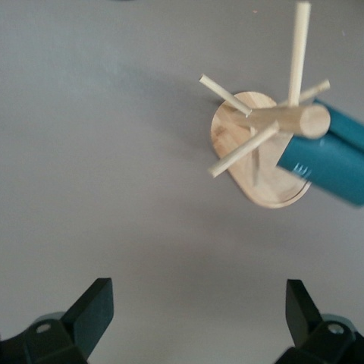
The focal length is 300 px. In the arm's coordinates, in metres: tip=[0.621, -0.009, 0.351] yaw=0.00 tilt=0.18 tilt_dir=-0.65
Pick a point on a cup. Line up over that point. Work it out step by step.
Cup: pixel (346, 161)
Going straight down, the gripper lands at: (181, 182)
Offset right in the image ≈ 0.144 m
Offset up in the image ≈ 0.060 m
Image right, in the arm's axes = (cos(yaw), sin(yaw)) = (cos(0.00), sin(0.00)) = (1.000, 0.000)
Image up, in the arm's axes = (-sin(yaw), cos(yaw)) = (0.000, 1.000)
Move = offset right · image right + offset up · image up = 0.144 · (1.000, 0.000) + 0.060 · (0.000, 1.000) = (0.144, 0.060) m
Target = tip + move = (0.621, -0.009) + (0.144, 0.060) = (0.765, 0.051) m
Distance to move = √(0.144² + 0.060²) = 0.156 m
Already lined up (within 0.02 m)? 0.156 ≥ 0.02, so no
